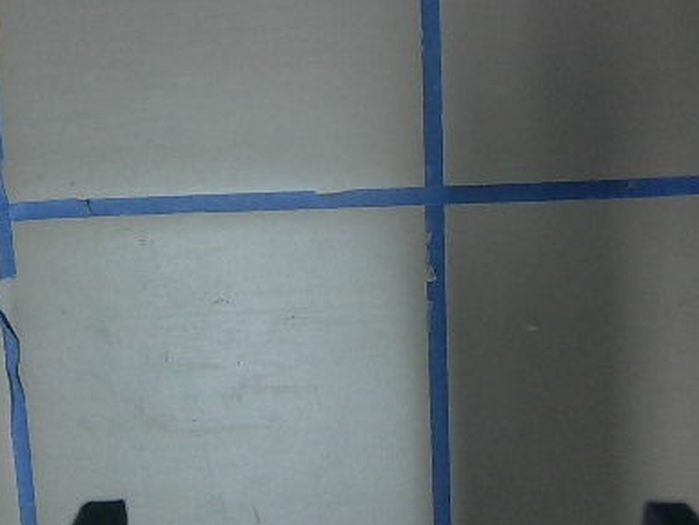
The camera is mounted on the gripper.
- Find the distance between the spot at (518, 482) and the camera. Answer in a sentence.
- The distance between the camera and the spot at (518, 482) comes out to 47.9 cm.
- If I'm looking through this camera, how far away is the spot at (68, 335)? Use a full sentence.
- The spot at (68, 335) has a depth from the camera of 47.5 cm.
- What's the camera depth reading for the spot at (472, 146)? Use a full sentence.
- The photo places the spot at (472, 146) at a depth of 44.5 cm.
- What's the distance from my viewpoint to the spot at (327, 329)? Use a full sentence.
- Along the camera's viewing axis, the spot at (327, 329) is 46.7 cm out.
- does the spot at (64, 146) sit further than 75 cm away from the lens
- no
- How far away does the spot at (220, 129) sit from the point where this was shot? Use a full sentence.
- As far as I can tell, the spot at (220, 129) is 44.9 cm from the camera.
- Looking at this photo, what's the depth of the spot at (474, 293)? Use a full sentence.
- The estimated depth of the spot at (474, 293) from the camera is 46.0 cm.
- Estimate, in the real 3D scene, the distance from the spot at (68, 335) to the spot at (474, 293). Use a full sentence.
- The actual distance between the spot at (68, 335) and the spot at (474, 293) is close to 22.9 cm.
